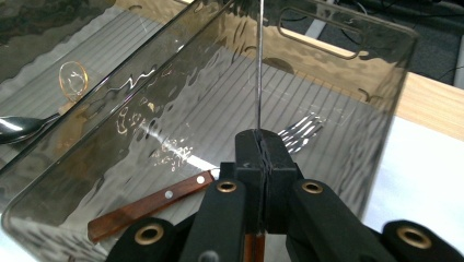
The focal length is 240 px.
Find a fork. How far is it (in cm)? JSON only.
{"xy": [298, 134], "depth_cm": 22.6}
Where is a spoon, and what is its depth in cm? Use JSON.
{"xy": [22, 126], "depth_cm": 21.5}
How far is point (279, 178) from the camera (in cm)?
7.6
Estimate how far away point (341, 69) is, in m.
0.247
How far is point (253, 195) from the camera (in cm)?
7.7
